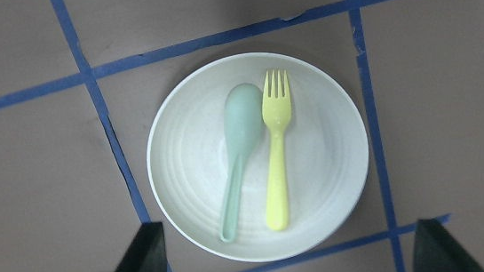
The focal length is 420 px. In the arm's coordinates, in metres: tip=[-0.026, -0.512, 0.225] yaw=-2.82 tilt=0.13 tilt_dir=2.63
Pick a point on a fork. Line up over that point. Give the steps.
Fork: at (276, 100)
Where the gripper would land: (255, 98)
Gap right in the image ~ 0.018 m
Gap up in the image ~ 0.001 m
Image right, in the arm's axes = (cos(yaw), sin(yaw)) = (cos(-2.82), sin(-2.82)) = (-0.949, -0.316)
Image up, in the arm's axes = (-sin(yaw), cos(yaw)) = (0.316, -0.949)
Move = gap right * image right + gap up * image up = 0.018 * (-0.949, -0.316) + 0.001 * (0.316, -0.949) = (-0.017, -0.007) m
Goal = tip + move = (-0.026, -0.512) + (-0.017, -0.007) = (-0.043, -0.519) m
Distance to move = sqrt((-0.017)**2 + (-0.007)**2) = 0.018 m
Lined up before the move (within 0.02 m)? 0.018 < 0.02, so yes
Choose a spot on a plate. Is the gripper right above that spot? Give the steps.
Plate: at (326, 134)
Where the gripper would land: (255, 98)
Gap right in the image ~ 0.068 m
Gap up in the image ~ -0.040 m
Image right, in the arm's axes = (cos(yaw), sin(yaw)) = (cos(-2.82), sin(-2.82)) = (-0.949, -0.316)
Image up, in the arm's axes = (-sin(yaw), cos(yaw)) = (0.316, -0.949)
Move = gap right * image right + gap up * image up = 0.068 * (-0.949, -0.316) + (-0.040) * (0.316, -0.949) = (-0.077, 0.016) m
Goal = tip + move = (-0.026, -0.512) + (-0.077, 0.016) = (-0.103, -0.496) m
Distance to move = sqrt((-0.077)**2 + 0.016**2) = 0.079 m
Lined up (within 0.02 m)? 0.079 >= 0.02, so no
